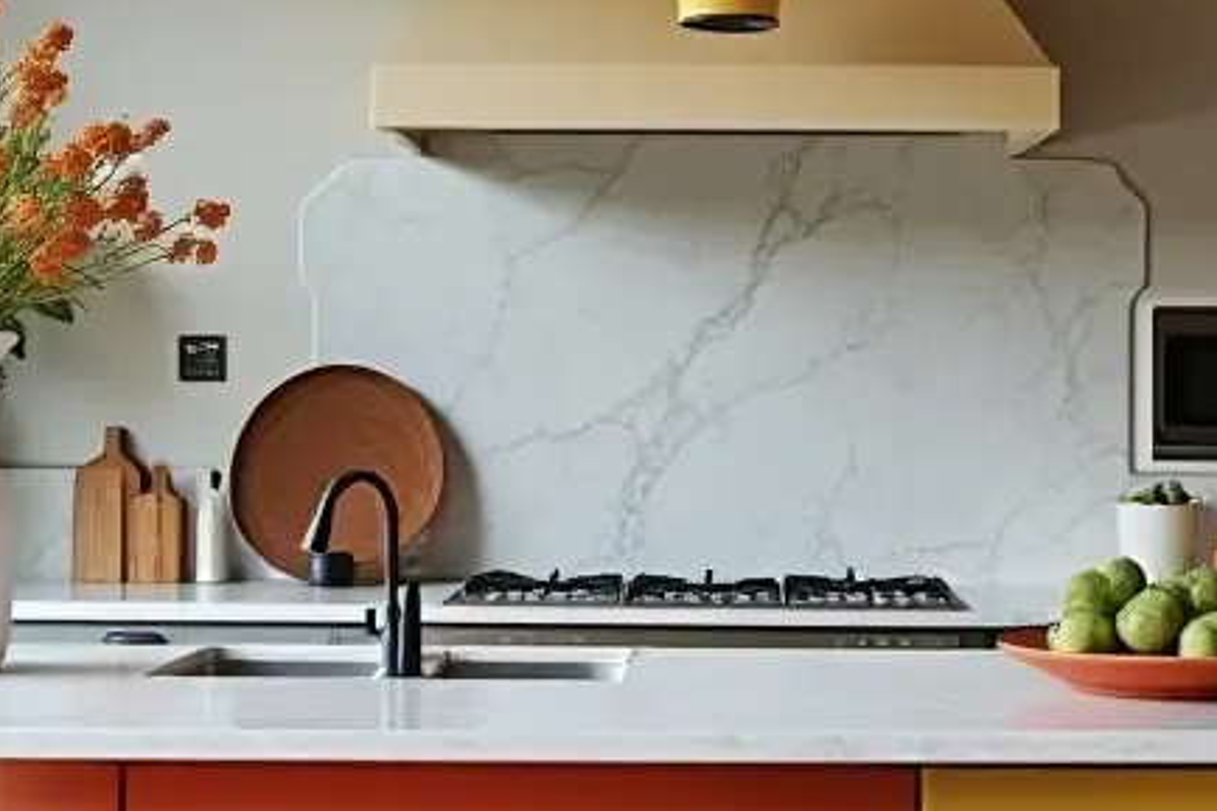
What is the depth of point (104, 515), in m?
4.797
